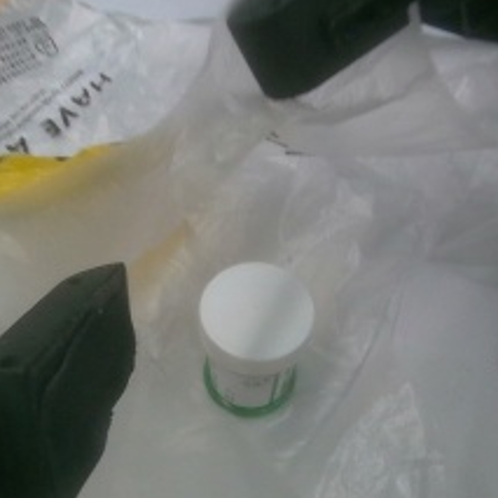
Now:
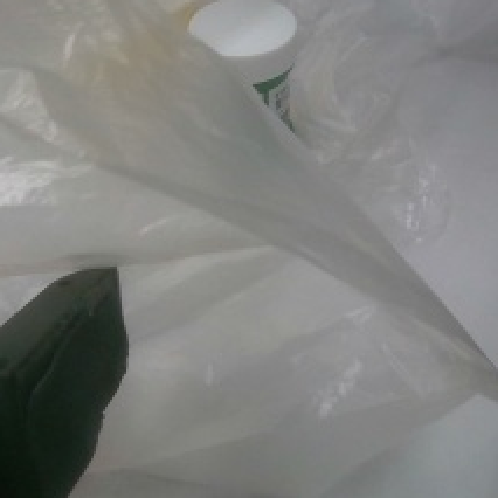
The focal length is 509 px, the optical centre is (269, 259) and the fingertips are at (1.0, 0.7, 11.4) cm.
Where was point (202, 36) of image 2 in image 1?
[215, 334]
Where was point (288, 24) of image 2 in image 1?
[305, 322]
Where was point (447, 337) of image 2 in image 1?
out of view
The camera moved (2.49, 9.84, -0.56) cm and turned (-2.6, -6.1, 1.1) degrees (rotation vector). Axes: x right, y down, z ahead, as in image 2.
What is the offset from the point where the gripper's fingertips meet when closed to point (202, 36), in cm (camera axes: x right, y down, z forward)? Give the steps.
Match in image 1: (215, 334)
Lens distortion: small
With the camera's turn undone = (215, 334) rotated by (2.6, 6.1, -1.1) degrees = (271, 311)
Disparity in y = 311 - 36 = 275 px
Pixels from centre = 311 - 259 = 52 px
Depth = (focal length * move down - pixels from centre * move ahead) / disparity = (509 * 9.84 - 52 * (-0.56)) / 275 = (5008.56 - (-29.12)) / 275 = 5037.68 / 275 = 18.3 cm
Right of the camera = (x - centre x) * depth / focal length = (202 - 269) * 18.3 / 509 = -2.4 cm
Down from the camera = (y - centre y) * depth / focal length = (36 - 259) * 18.3 / 509 = -8.0 cm
From the fingertips = (right, down, depth) - fingertips = (-2.4, -8.0, 18.3) - (1.0, 0.7, 11.4) = (-3.4, -8.7, 6.9) cm
Between the fingers? no
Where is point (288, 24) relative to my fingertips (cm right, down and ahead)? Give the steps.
Match in image 1: (305, 322)
Lens distortion: small
With the camera's turn undone = (305, 322) rotated by (2.6, 6.1, -1.1) degrees = (361, 298)
Disparity in y = 298 - 24 = 274 px
Pixels from centre = 298 - 259 = 39 px
Depth = (focal length * move down - pixels from centre * move ahead) / disparity = (509 * 9.84 - 39 * (-0.56)) / 274 = (5008.56 - (-21.84)) / 274 = 5030.4 / 274 = 18.4 cm
Right of the camera = (x - centre x) * depth / focal length = (288 - 269) * 18.4 / 509 = 0.7 cm
Down from the camera = (y - centre y) * depth / focal length = (24 - 259) * 18.4 / 509 = -8.5 cm
From the fingertips = (right, down, depth) - fingertips = (0.7, -8.5, 18.4) - (1.0, 0.7, 11.4) = (-0.3, -9.2, 7.0) cm
Between the fingers? no
